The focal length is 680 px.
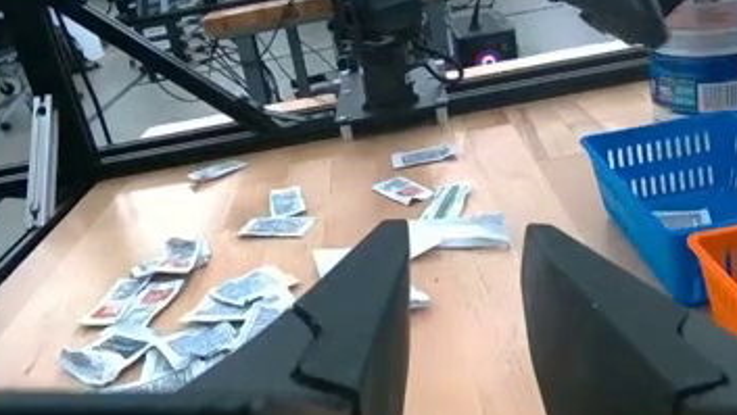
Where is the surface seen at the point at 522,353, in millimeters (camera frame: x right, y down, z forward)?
(83, 78, 364)

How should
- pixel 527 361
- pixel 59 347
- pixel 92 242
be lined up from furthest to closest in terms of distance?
pixel 92 242
pixel 59 347
pixel 527 361

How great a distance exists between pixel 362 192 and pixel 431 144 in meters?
0.111

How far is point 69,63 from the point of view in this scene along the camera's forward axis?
68.6 centimetres

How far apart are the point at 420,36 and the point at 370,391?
0.696 meters

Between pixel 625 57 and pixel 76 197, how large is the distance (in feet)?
2.016

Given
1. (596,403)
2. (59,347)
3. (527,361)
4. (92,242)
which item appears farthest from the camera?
(92,242)

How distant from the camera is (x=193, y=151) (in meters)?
0.741

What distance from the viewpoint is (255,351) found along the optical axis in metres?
0.066

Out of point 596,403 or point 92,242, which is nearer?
point 596,403

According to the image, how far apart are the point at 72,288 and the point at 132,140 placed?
0.871ft

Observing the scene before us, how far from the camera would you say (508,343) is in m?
0.374

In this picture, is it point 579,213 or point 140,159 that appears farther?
point 140,159

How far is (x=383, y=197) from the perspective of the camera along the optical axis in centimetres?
58.7

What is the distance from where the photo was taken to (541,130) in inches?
25.66

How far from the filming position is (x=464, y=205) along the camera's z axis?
21.31 inches

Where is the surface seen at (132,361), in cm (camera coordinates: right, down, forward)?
(-14.5, 9.5, 43.5)

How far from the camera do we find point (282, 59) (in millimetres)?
1634

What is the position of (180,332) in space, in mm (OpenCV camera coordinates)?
(-121, 80, 454)

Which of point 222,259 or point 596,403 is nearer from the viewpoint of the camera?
point 596,403

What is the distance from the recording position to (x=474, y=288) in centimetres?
43.0

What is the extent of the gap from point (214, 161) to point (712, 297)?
548 mm

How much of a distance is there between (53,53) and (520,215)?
47.8 centimetres
